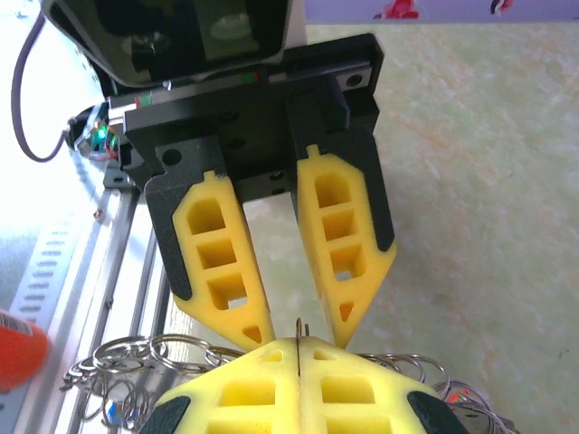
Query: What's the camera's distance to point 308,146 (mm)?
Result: 112 millimetres
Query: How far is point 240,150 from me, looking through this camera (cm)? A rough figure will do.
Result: 13 centimetres
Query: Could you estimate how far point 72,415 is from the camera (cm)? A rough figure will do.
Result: 27 centimetres
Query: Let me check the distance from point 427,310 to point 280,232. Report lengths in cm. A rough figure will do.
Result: 15 centimetres
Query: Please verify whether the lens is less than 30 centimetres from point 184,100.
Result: yes
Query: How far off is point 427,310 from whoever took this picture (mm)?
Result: 311 millimetres
